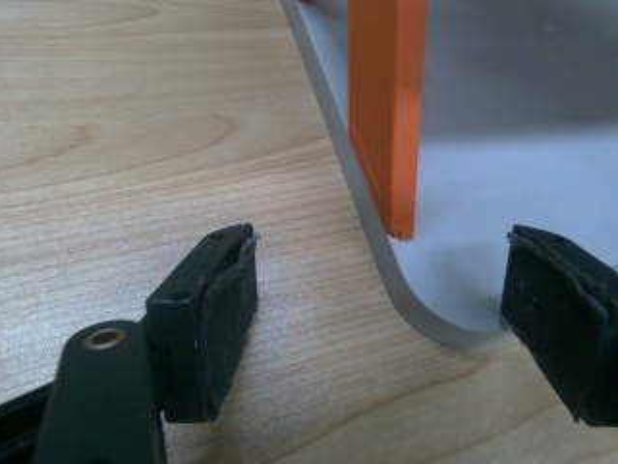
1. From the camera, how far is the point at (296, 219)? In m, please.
Around 0.123 meters.
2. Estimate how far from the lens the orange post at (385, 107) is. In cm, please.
Around 10.0 centimeters.
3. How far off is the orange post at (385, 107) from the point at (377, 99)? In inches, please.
Around 0.2 inches.
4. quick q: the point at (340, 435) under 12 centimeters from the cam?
Yes.
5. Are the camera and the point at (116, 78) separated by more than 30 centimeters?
No.
